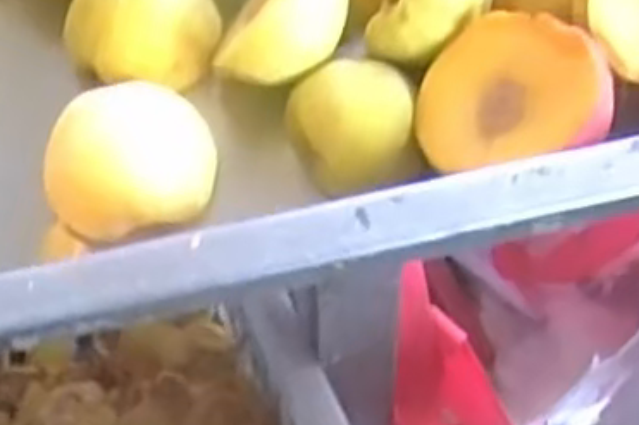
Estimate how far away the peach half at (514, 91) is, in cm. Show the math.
Edge pixels: (417, 94), (614, 94)
Physical size ≈ 7.3 cm
Size in the image = 614 − 417 = 197 px
Focal length ≈ 1110 px
Distance from the camera = focal length × physical size ÷ size in the image = 1110 × 7.3 ÷ 197 = 41.1 cm
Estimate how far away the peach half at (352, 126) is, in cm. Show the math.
Edge pixels: (347, 58), (347, 195)
Physical size ≈ 5.1 cm
Size in the image = 195 − 58 = 137 px
Distance from the camera = focal length × physical size ÷ size in the image = 1110 × 5.1 ÷ 137 = 41.3 cm
